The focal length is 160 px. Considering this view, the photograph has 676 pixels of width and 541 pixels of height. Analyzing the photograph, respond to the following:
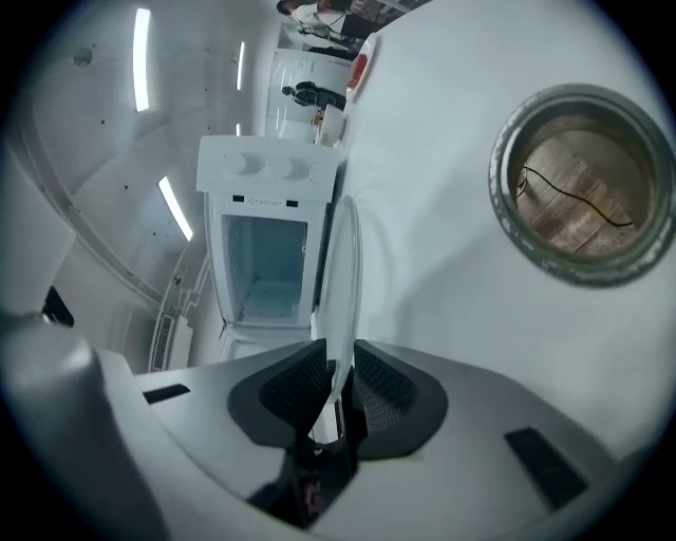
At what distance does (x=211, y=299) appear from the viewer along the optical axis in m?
2.759

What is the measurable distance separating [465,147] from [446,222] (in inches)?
1.68

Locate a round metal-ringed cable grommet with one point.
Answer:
(505, 185)

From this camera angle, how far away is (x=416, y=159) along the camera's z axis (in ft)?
0.319

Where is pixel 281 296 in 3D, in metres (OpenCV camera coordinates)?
(-0.208, 0.104, 0.531)

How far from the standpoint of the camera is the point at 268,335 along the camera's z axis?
37.0 cm

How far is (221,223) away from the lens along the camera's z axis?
10.44 inches

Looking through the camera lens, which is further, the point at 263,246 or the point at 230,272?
the point at 263,246

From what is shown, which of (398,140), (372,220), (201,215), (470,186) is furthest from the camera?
(201,215)

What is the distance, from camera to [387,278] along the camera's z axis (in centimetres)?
13.3

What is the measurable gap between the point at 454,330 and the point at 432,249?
0.151 ft

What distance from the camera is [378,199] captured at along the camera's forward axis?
152 millimetres

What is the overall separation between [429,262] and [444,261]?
11 mm

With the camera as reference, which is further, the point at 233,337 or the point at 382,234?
the point at 233,337

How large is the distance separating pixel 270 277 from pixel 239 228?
9.24 inches

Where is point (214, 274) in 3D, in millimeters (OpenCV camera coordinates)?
(-281, 17, 300)

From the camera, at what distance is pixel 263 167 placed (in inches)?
8.51

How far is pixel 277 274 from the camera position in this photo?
59.5 centimetres
